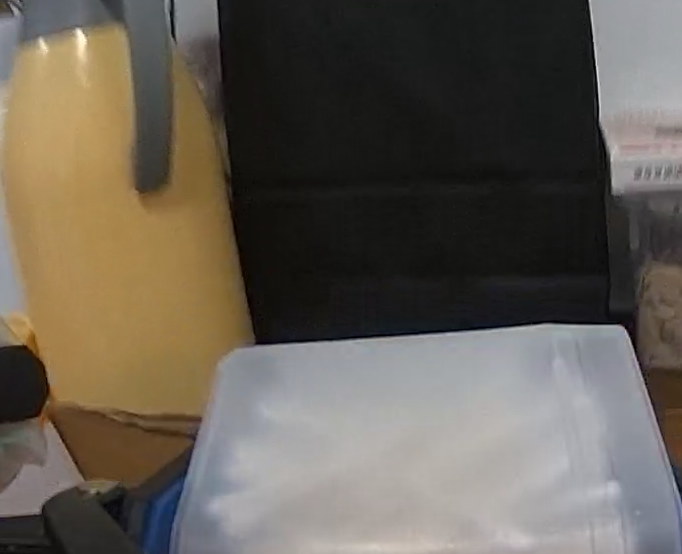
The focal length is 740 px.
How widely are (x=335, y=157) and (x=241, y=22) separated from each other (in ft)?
0.38

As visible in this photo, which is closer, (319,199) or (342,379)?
(342,379)

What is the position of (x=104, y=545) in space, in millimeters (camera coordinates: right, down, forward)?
(-28, 31, 79)

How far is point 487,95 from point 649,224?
126mm

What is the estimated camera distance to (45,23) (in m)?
0.39

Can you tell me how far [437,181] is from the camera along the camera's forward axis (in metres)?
0.47

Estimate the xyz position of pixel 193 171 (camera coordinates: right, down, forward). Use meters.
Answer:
(-0.084, -0.059, 0.411)

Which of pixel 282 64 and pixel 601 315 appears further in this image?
pixel 282 64

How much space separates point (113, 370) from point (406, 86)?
250 mm

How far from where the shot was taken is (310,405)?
114mm

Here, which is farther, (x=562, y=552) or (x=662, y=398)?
(x=662, y=398)

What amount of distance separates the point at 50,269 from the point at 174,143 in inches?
4.09

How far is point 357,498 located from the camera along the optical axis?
0.10 meters

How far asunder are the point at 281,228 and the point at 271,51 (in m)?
0.12

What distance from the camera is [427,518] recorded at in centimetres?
9.3

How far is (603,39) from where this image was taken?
505 millimetres

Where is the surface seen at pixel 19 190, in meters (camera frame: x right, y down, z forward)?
(-0.188, -0.050, 0.403)

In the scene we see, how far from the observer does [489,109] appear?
1.445ft

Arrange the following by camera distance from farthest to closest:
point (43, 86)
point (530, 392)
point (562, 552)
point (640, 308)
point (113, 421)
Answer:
point (640, 308)
point (43, 86)
point (113, 421)
point (530, 392)
point (562, 552)

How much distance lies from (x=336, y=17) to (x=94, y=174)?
19.0 cm

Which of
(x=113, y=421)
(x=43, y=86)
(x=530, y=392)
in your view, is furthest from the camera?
(x=43, y=86)

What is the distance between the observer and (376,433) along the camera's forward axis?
0.11 meters

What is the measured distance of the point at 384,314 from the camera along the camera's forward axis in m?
0.50
